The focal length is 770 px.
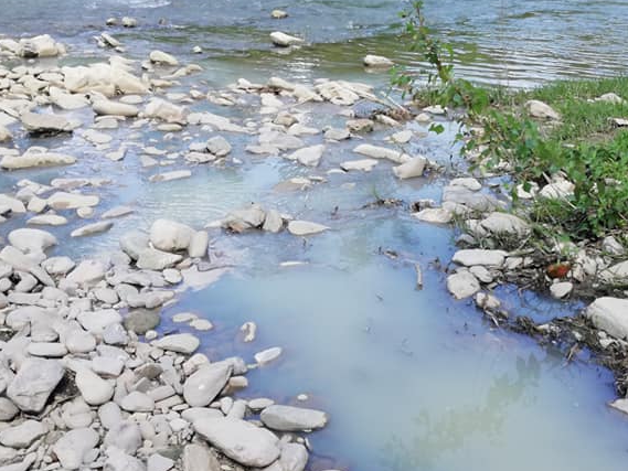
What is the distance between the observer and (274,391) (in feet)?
10.7

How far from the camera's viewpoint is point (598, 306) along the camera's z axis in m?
3.62

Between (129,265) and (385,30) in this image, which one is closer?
(129,265)

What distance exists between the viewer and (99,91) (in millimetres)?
7600

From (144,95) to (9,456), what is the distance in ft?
17.5

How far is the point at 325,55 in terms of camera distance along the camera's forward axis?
32.2 ft

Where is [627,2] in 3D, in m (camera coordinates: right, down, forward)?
(5.54, -4.13, 13.17)

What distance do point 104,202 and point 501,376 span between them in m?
2.95

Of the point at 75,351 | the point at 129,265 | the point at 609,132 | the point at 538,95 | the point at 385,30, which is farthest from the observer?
the point at 385,30

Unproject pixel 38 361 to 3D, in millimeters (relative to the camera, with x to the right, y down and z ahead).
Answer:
(-1122, 514, 3279)

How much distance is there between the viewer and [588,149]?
4.80 meters

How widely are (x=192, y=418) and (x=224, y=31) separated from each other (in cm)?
920

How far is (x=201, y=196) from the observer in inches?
205

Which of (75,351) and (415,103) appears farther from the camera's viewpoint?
(415,103)

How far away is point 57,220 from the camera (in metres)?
4.83

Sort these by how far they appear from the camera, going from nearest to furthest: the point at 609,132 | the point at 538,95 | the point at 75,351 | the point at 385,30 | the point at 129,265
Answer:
the point at 75,351 → the point at 129,265 → the point at 609,132 → the point at 538,95 → the point at 385,30

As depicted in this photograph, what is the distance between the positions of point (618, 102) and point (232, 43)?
5780 mm

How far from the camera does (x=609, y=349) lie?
341 centimetres

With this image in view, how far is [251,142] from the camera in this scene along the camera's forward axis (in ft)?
20.6

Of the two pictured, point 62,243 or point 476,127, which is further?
point 476,127

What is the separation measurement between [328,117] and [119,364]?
13.4ft

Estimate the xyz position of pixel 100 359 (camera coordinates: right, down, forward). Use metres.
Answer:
(-0.90, 0.52, 3.37)

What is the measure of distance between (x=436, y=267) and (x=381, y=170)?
1563 millimetres
